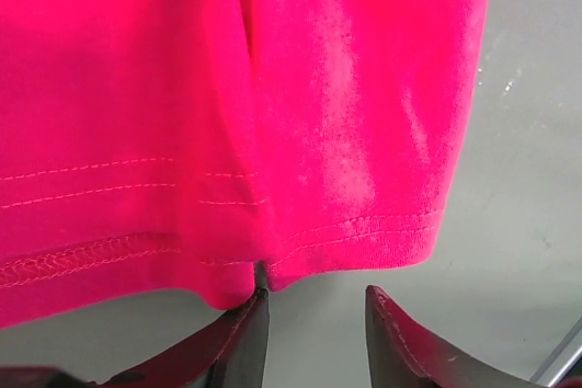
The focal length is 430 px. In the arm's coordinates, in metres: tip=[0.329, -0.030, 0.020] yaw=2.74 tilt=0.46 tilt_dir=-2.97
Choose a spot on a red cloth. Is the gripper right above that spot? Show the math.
Red cloth: at (164, 133)
Where the gripper would land: (306, 282)
Error right in the image ~ -0.037 m
Error up in the image ~ 0.067 m
Image right, in the arm's axes = (cos(yaw), sin(yaw)) = (cos(2.74), sin(2.74)) = (-0.920, 0.391)
Image up, in the arm's axes = (-sin(yaw), cos(yaw)) = (-0.391, -0.920)
Move = error right * image right + error up * image up = -0.037 * (-0.920, 0.391) + 0.067 * (-0.391, -0.920) = (0.008, -0.076) m
New position = tip + move = (0.329, -0.030) + (0.008, -0.076) = (0.337, -0.106) m
Length of the move = sqrt(0.008**2 + (-0.076)**2) = 0.076 m
Lined up (within 0.02 m)? 0.076 >= 0.02, so no
